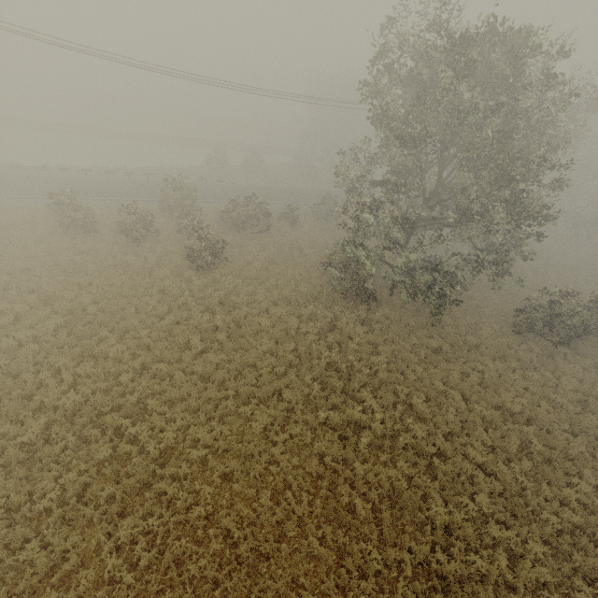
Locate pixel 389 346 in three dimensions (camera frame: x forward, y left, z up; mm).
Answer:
(16203, -4886, -2557)

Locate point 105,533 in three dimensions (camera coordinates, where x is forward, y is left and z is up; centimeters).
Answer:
(829, 537, -649)

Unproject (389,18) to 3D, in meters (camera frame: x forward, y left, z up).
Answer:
(13.52, -4.08, 12.70)

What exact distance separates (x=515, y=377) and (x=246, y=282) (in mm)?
16417

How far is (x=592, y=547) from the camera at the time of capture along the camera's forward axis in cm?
952

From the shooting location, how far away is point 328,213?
31484 mm

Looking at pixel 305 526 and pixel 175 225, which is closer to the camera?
pixel 305 526

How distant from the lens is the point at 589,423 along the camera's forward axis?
1341cm

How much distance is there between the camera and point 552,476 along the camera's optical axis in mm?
11219

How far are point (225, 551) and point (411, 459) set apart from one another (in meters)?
7.01

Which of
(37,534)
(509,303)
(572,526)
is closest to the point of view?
(37,534)

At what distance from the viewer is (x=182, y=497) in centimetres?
898

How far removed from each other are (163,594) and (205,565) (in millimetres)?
1043

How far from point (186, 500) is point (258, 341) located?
7440 millimetres

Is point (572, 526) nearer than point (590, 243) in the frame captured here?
Yes

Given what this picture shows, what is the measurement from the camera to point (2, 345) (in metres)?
12.4

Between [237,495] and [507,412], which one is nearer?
[237,495]

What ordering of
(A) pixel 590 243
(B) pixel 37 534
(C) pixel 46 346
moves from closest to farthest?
(B) pixel 37 534 → (C) pixel 46 346 → (A) pixel 590 243

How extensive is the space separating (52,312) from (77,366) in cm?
489

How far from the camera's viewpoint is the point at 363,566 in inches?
331
